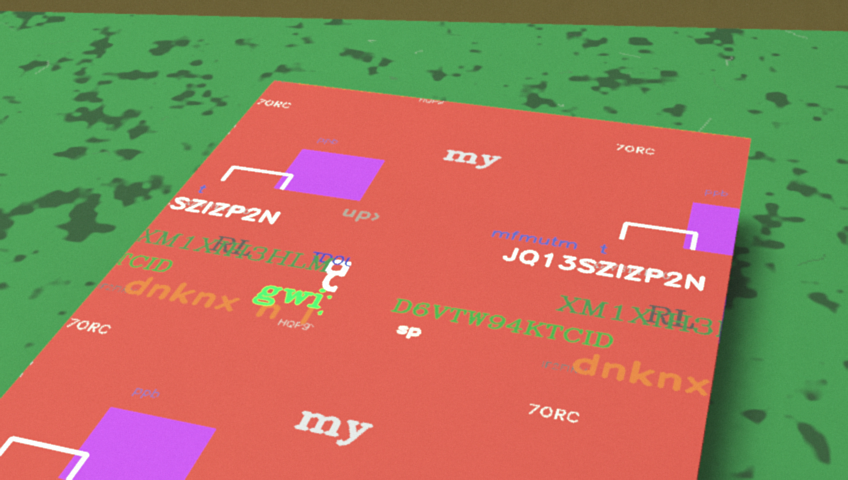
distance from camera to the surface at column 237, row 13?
Roughly 227.8 centimetres
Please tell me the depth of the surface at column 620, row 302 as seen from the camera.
Roughly 22.2 centimetres
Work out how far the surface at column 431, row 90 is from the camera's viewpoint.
Roughly 34.3 centimetres
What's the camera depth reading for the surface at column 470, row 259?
Roughly 23.5 centimetres
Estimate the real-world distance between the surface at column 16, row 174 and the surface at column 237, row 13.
Roughly 202.6 centimetres
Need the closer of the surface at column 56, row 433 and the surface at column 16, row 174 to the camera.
The surface at column 56, row 433
